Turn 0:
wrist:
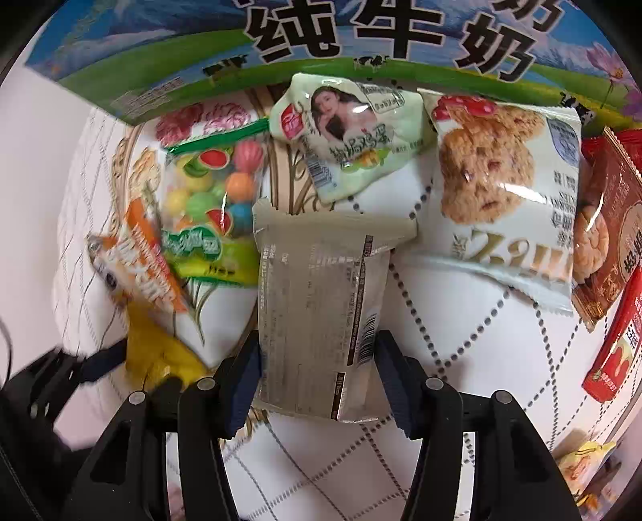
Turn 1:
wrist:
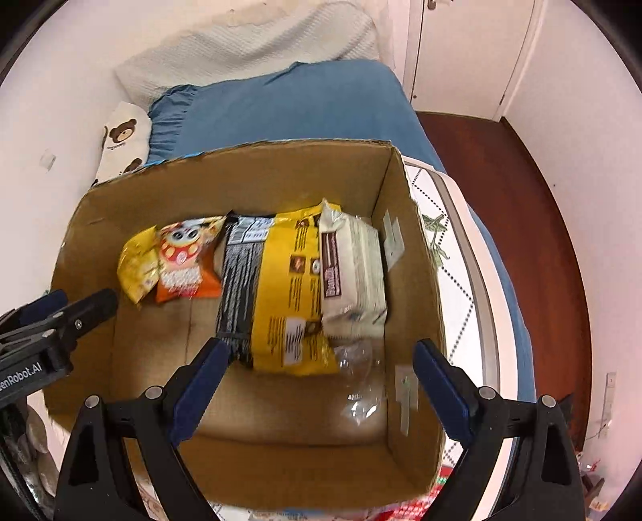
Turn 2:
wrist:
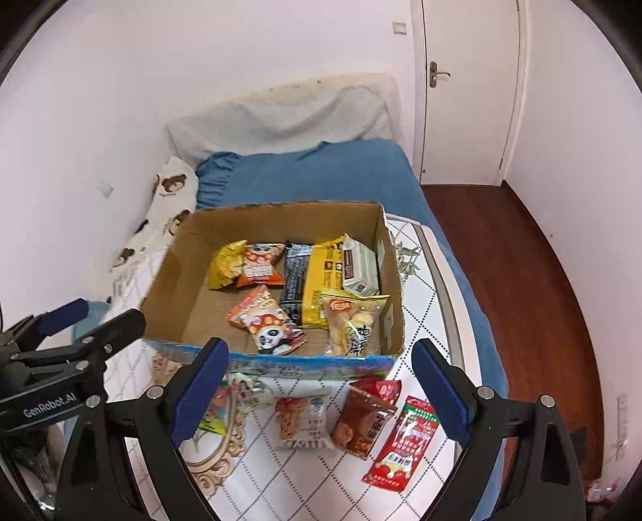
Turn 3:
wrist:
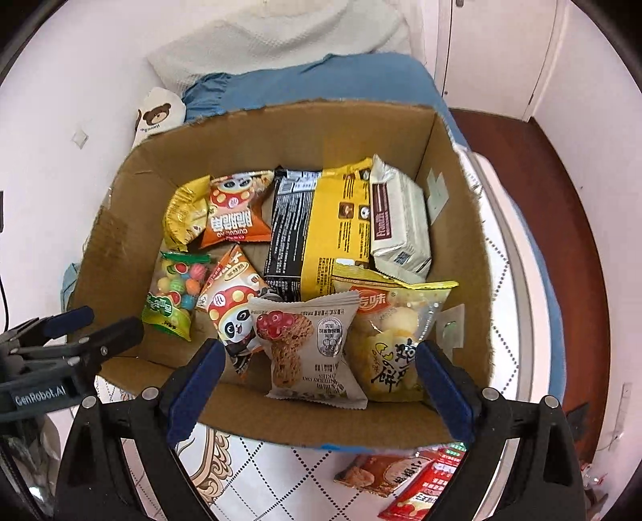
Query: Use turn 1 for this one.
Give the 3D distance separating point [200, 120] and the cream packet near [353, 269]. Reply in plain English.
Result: I'd say 104.3 centimeters.
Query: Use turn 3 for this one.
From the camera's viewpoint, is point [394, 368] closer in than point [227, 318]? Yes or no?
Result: Yes.
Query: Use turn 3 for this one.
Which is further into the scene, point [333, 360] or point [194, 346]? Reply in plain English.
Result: Point [194, 346], it's more distant.
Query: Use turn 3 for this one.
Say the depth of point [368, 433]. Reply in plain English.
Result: Close to 11.3 centimeters.
